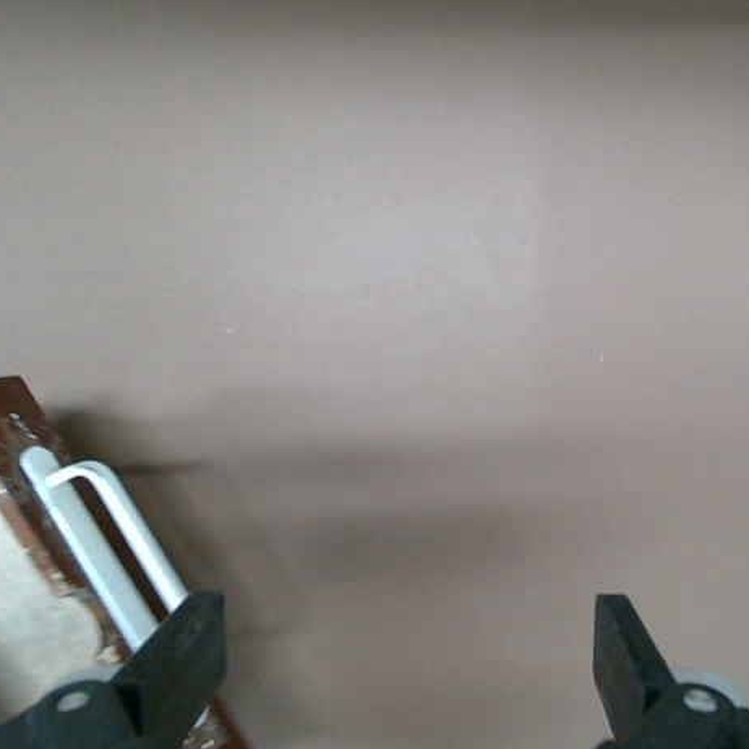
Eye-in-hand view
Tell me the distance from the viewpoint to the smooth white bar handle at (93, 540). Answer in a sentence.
From the viewpoint of this photo, the smooth white bar handle at (93, 540) is 37.8 centimetres away.
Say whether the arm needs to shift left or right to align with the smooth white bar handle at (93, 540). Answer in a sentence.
From the hand's current position, the smooth white bar handle at (93, 540) is to the left.
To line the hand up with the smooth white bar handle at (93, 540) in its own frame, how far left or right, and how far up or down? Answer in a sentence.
To line the gripper up with the smooth white bar handle at (93, 540) in its own frame, it should move 20.4 centimetres left and 8.6 centimetres down.
